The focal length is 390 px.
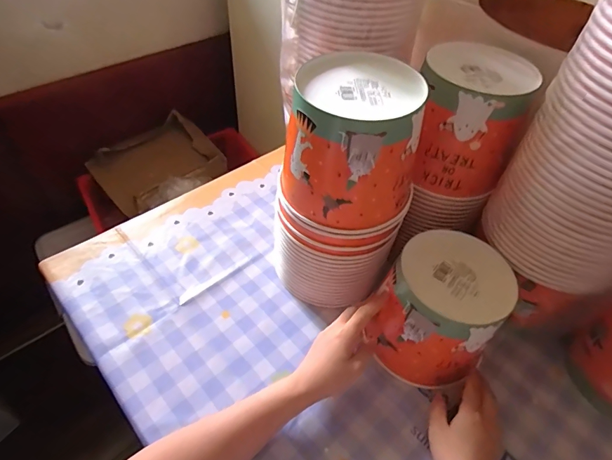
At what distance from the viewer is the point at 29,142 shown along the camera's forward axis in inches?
32.90

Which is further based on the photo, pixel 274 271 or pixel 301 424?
pixel 274 271

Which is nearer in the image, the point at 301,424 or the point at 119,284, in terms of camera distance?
the point at 301,424

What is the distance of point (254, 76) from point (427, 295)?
89.7 centimetres

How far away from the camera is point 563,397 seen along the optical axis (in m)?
0.492

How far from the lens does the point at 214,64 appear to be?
1048mm

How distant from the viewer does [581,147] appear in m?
0.345

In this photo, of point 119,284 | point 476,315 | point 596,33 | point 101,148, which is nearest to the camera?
point 596,33

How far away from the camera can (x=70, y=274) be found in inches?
21.74

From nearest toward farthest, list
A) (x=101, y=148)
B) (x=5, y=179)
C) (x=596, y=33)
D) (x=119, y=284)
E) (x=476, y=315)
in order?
(x=596, y=33) → (x=476, y=315) → (x=119, y=284) → (x=5, y=179) → (x=101, y=148)

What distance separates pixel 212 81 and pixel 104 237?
63.6 centimetres

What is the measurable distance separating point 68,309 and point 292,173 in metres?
0.353

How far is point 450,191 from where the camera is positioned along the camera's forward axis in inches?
19.66

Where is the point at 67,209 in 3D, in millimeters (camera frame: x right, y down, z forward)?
(-639, -54, 1030)

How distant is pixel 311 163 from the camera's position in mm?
399

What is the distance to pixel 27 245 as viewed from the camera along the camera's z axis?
1015 mm

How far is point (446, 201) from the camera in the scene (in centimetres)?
51.1

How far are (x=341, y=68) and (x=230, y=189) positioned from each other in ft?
1.111

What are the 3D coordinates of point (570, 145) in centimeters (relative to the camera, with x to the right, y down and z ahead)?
(23.5, -7.4, 35.3)

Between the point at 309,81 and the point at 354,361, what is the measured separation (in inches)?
11.76

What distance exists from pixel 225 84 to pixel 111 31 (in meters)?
0.321

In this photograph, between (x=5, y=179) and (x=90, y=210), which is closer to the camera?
(x=5, y=179)

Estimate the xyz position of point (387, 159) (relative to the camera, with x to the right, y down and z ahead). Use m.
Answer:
(0.080, -0.068, 0.384)
